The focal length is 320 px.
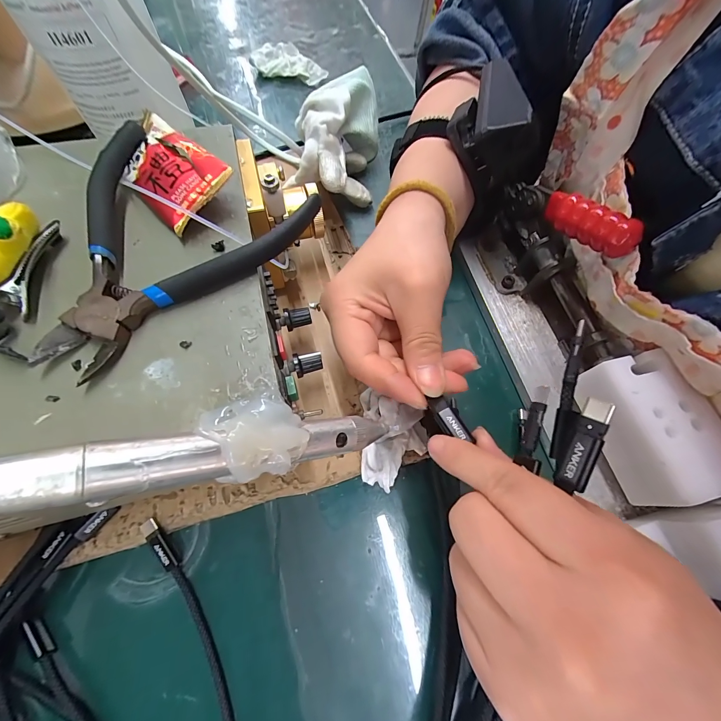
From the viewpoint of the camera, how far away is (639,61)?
156mm

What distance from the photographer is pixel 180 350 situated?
0.123 metres

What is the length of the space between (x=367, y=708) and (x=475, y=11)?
16.72 inches

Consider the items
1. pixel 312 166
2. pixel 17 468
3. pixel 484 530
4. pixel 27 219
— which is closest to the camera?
pixel 17 468

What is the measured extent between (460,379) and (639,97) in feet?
0.596

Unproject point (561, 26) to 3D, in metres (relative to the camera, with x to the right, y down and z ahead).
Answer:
(0.115, -0.191, 0.180)

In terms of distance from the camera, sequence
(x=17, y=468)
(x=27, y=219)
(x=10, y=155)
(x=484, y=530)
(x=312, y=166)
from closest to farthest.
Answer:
(x=17, y=468) < (x=484, y=530) < (x=27, y=219) < (x=10, y=155) < (x=312, y=166)

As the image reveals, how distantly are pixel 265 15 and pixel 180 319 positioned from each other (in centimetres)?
50.7

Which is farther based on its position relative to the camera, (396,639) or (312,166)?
(312,166)

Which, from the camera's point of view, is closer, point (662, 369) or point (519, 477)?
point (519, 477)

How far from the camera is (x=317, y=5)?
1.418 feet

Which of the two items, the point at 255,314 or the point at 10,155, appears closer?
the point at 255,314

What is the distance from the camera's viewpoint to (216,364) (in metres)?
0.122

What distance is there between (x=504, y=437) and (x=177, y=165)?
0.773 ft

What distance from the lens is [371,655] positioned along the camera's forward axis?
159 millimetres

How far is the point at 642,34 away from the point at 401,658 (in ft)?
1.055

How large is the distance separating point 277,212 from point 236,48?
364mm

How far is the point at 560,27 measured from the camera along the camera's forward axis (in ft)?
0.596

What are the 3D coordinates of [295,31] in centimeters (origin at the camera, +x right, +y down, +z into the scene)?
(-8.1, -40.7, 39.3)

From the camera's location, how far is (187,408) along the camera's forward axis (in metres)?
0.113

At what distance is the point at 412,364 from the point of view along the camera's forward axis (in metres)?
0.152

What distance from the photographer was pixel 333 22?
1.326ft

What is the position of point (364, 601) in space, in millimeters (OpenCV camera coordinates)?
(2, 128, 168)
